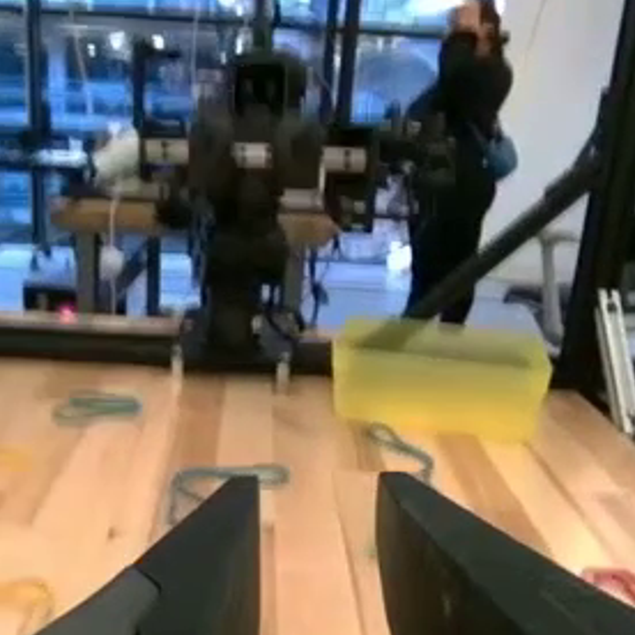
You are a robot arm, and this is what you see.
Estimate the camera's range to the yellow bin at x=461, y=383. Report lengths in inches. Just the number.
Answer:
25.1
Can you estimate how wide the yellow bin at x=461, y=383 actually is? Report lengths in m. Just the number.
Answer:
0.180
